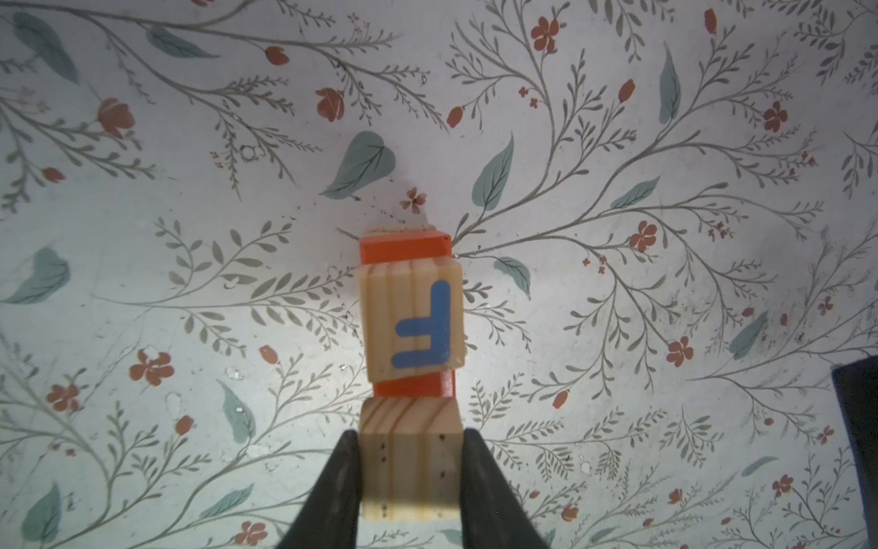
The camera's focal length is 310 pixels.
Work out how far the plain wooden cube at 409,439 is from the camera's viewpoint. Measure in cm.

Looks like 8.3cm.

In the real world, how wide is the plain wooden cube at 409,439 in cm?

Maybe 2.7cm.

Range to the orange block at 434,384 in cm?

The orange block at 434,384 sits about 9.7cm away.

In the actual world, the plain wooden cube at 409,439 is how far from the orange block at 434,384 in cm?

Best guess: 1.8cm.

